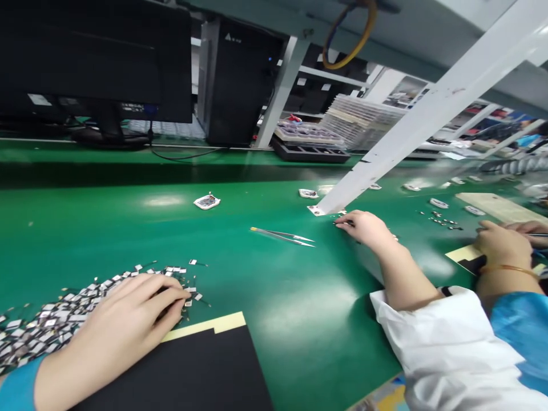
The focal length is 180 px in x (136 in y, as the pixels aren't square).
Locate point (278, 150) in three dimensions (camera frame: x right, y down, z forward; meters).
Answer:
(0.014, -0.268, 0.676)

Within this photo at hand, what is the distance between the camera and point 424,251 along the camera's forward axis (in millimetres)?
453

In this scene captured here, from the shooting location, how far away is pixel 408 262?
298mm

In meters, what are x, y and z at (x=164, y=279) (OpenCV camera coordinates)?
(-0.125, 0.112, 0.181)

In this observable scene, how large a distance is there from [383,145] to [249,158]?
0.476 metres

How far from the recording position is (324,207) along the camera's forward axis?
43.6cm

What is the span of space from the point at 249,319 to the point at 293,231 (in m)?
0.199

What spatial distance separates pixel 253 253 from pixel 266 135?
21.90 inches

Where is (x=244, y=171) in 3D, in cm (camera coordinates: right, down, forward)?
(-12.8, -19.4, 74.5)

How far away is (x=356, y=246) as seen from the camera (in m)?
0.384

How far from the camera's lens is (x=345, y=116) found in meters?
0.903

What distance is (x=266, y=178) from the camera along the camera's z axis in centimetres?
77.8

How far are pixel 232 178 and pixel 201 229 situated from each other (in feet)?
1.763

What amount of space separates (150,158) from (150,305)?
51.7 cm

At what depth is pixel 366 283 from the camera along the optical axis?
326 mm

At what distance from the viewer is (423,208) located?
62.1 centimetres

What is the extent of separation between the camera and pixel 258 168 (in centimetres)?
73.4

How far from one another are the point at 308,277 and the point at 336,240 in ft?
0.419
